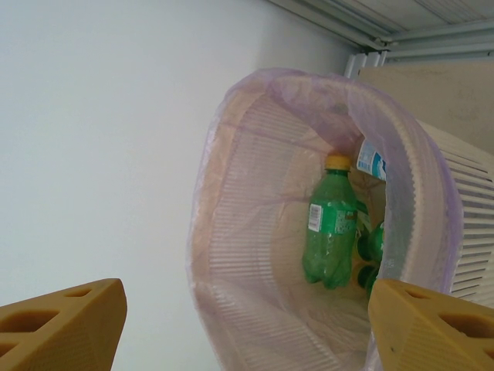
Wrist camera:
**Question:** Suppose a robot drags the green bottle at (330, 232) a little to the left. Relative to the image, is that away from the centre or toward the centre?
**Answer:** Toward the centre

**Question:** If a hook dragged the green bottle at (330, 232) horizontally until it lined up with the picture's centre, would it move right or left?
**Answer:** Left

